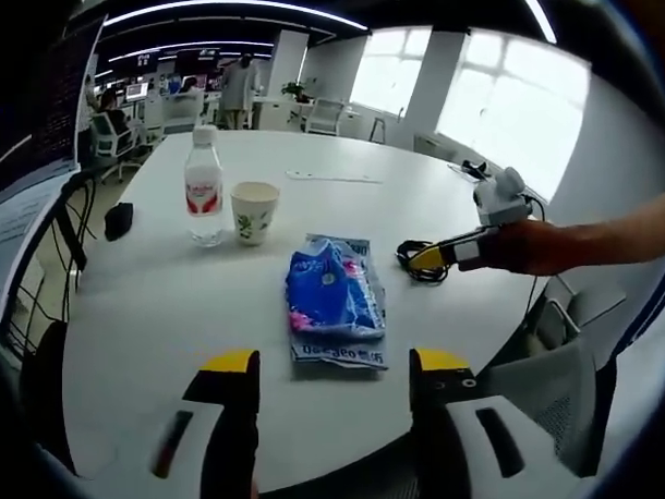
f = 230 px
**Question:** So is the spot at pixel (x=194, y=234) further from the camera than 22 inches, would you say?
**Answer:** nope

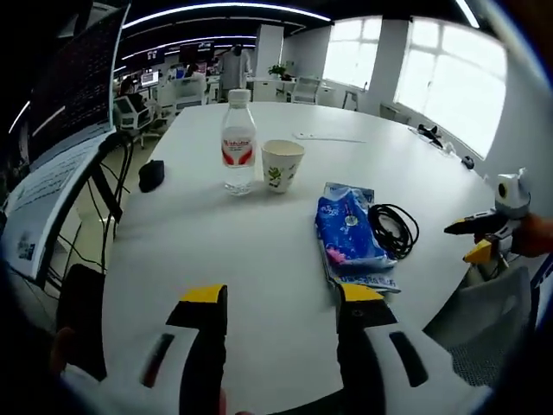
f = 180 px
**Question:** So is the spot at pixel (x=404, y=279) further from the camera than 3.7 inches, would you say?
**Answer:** yep

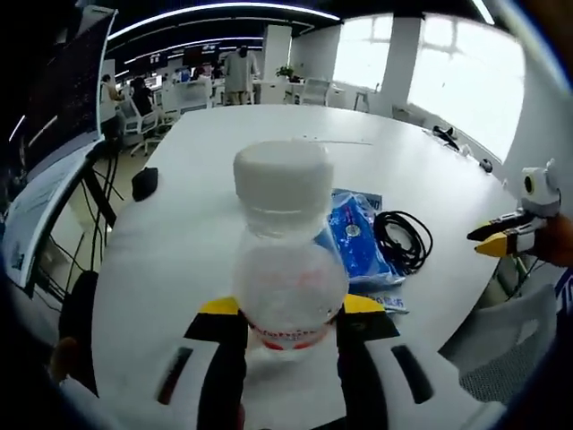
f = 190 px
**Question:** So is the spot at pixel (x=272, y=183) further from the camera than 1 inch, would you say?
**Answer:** yep

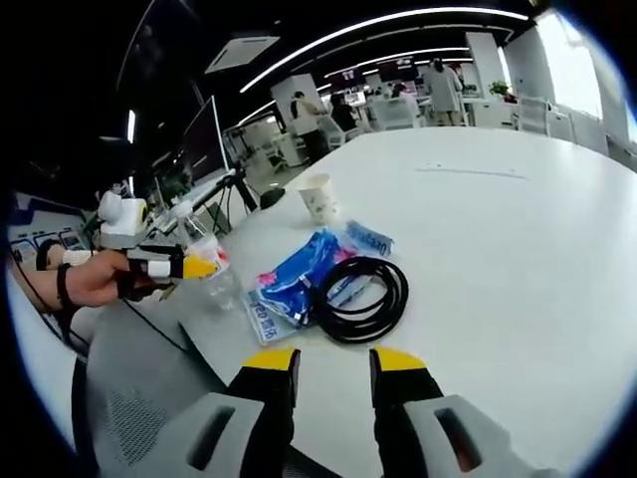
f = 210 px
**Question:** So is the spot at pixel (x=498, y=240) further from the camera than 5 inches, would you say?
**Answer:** yep

